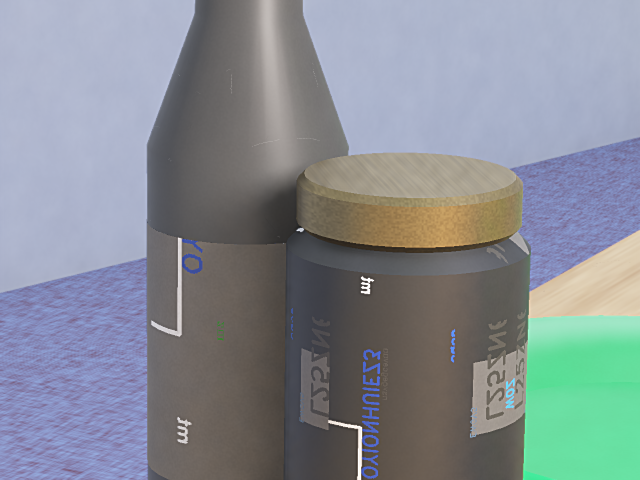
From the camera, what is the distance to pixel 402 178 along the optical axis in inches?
28.46

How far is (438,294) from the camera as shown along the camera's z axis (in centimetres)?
70.2

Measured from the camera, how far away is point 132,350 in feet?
11.63

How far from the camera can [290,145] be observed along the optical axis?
2.494 feet

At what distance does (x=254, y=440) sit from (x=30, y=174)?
3.08 meters

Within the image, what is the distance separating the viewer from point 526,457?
92.8 centimetres

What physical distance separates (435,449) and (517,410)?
0.099ft

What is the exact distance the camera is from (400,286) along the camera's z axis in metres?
0.70

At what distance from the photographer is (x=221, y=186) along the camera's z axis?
29.87 inches

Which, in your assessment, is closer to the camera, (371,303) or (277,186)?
(371,303)

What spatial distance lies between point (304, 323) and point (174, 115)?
0.280ft

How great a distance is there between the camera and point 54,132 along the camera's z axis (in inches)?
151.58

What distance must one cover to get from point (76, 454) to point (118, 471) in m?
0.08

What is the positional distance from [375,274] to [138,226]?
3.33 m

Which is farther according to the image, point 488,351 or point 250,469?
point 250,469

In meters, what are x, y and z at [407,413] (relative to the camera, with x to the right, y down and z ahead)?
(0.023, 0.047, 0.709)

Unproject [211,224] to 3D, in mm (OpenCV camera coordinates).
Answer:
(-31, -4, 762)

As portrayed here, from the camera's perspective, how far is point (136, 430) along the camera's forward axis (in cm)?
320.8

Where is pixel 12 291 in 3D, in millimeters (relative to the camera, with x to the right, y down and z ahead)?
(-445, 75, 3832)

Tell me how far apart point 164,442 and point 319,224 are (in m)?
0.11
